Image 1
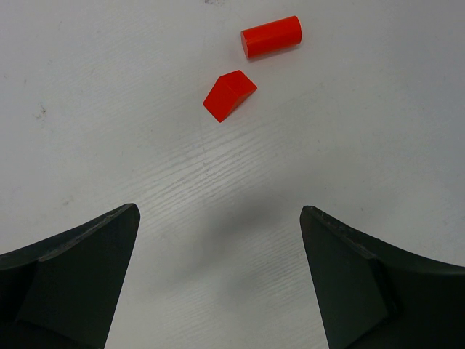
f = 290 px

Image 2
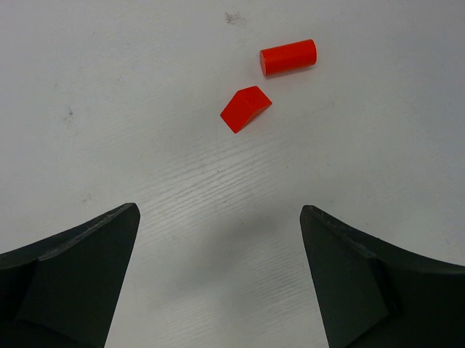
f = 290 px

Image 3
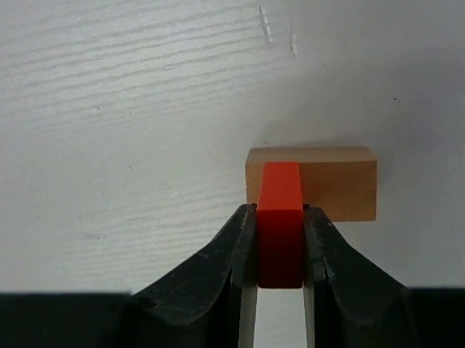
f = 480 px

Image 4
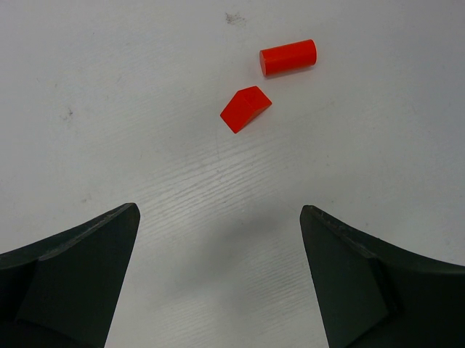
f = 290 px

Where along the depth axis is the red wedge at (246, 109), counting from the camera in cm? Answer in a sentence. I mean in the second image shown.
The camera is 26.0 centimetres from the red wedge at (246, 109).

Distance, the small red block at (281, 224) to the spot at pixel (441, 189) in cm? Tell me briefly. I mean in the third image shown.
About 9.9 centimetres.

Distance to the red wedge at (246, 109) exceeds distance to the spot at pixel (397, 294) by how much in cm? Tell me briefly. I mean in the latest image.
Just about 19.5 centimetres.

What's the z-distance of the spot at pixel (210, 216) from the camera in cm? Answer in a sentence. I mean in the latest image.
It's 27.2 centimetres away.

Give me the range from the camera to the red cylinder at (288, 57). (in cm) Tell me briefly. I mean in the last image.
Approximately 26.3 centimetres.

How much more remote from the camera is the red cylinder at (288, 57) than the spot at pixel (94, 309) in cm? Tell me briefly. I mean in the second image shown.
Looks like 16.0 centimetres.

